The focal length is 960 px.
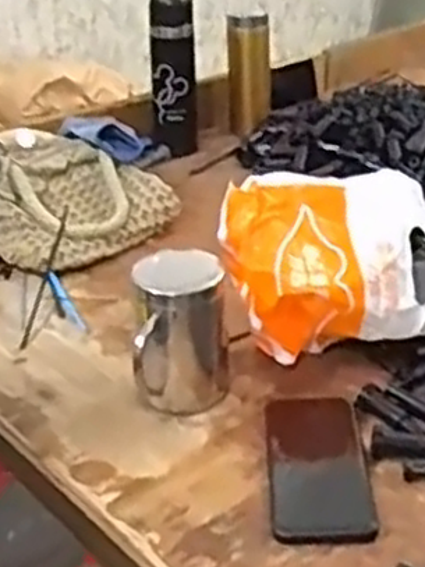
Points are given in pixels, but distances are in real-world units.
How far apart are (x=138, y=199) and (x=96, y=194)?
5.6 centimetres

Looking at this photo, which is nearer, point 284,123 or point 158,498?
point 158,498

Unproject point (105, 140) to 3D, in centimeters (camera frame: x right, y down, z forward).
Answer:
(-13.0, -17.3, 114.9)

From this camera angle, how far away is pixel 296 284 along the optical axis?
812 millimetres

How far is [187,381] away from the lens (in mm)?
840

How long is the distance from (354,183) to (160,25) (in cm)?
47.9

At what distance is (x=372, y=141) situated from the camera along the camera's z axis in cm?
123.3

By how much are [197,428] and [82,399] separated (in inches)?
4.18

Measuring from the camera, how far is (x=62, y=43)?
2837mm

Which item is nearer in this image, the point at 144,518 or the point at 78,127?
the point at 144,518

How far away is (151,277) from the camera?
0.807 m

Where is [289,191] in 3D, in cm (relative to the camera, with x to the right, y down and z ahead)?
(6.9, -8.3, 85.7)

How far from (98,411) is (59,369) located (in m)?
0.070

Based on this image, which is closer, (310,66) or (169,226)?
(169,226)

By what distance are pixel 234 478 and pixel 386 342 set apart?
20.5 centimetres

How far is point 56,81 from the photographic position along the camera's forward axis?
7.690 feet

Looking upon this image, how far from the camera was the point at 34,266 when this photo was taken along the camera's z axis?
3.403 feet

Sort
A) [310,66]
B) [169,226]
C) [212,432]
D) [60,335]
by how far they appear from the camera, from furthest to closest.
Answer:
[310,66]
[169,226]
[60,335]
[212,432]

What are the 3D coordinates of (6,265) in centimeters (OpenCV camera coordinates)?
(-22.6, -2.1, 105.8)

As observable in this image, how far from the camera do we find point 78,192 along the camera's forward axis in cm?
114.0

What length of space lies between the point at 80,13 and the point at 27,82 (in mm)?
591

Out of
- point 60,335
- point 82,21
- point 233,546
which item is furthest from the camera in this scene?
point 82,21

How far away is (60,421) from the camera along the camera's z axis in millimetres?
839
